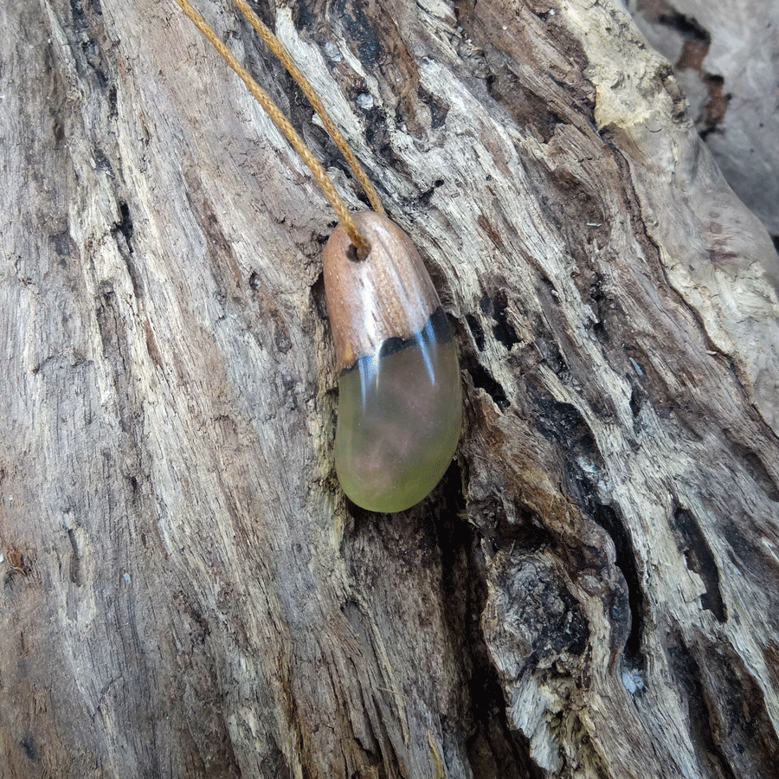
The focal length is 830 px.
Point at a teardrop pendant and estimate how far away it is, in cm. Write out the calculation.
Pixel: (389, 370)
Edge pixels: (371, 211), (402, 510)
Size in the image = sqrt((402 - 371)^2 + (510 - 211)^2) = 301 px
Real size ≈ 4.1 cm
Distance = focal length * real size / size in the image = 830 * 4.1 / 301 = 11.3 cm
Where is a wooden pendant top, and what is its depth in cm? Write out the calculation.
Pixel: (375, 289)
Edge pixels: (366, 355), (380, 215)
Size in the image = sqrt((380 - 366)^2 + (355 - 215)^2) = 141 px
Real size ≈ 1.9 cm
Distance = focal length * real size / size in the image = 830 * 1.9 / 141 = 11.2 cm
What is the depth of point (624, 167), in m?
0.122
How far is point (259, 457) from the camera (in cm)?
12.0
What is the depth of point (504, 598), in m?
0.114
